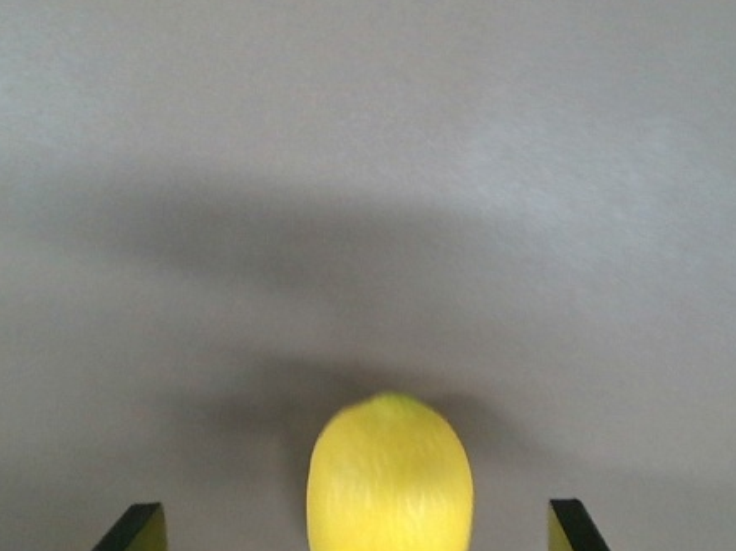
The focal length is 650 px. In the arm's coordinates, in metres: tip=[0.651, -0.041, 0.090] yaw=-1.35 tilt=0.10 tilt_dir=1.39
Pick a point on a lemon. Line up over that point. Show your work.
Lemon: pixel (389, 504)
Where the gripper would land: (376, 458)
Offset right in the picture ~ 0.004 m
Offset up in the picture ~ -0.012 m
Picture right, in the arm's axes = (cos(yaw), sin(yaw)) = (cos(-1.35), sin(-1.35)) = (0.219, -0.976)
Picture up, in the arm's axes = (-sin(yaw), cos(yaw)) = (0.976, 0.219)
Move = offset right * picture right + offset up * picture up = 0.004 * (0.219, -0.976) + (-0.012) * (0.976, 0.219) = (-0.011, -0.007) m
Goal = tip + move = (0.651, -0.041) + (-0.011, -0.007) = (0.640, -0.048) m
Distance to move = sqrt((-0.011)**2 + (-0.007)**2) = 0.013 m
Lined up before moving (within 0.02 m)? 0.013 < 0.02, so yes
